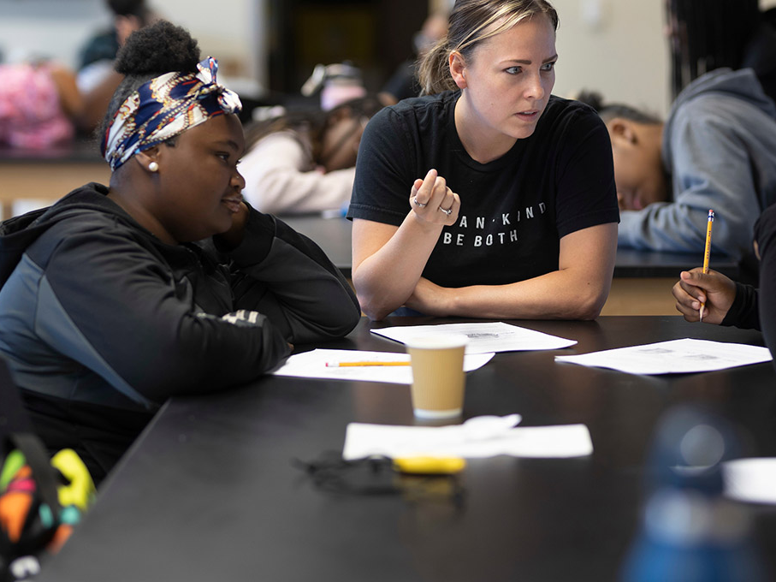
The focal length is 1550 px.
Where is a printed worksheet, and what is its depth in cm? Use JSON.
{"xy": [469, 441], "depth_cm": 177.7}
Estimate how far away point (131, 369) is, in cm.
195.3
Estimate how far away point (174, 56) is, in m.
2.194
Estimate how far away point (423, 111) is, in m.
2.732
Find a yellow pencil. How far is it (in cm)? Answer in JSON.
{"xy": [707, 256], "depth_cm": 242.8}
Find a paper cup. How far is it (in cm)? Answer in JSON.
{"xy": [437, 375], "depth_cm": 185.2}
